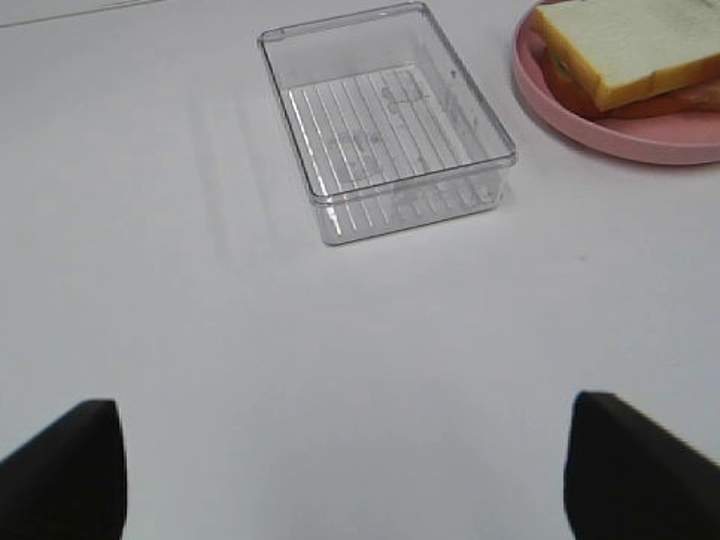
Q1. Is a sandwich visible?
A1. Yes.

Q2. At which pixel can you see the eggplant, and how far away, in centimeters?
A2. No eggplant in this image.

Q3. So how far away from us is the spot at pixel column 520, row 135 in this picture? Measure in centimeters.
A3. 54.1

Q4. Need to know if the spot at pixel column 166, row 406 is further from the camera than the spot at pixel column 325, row 129.
A4. No.

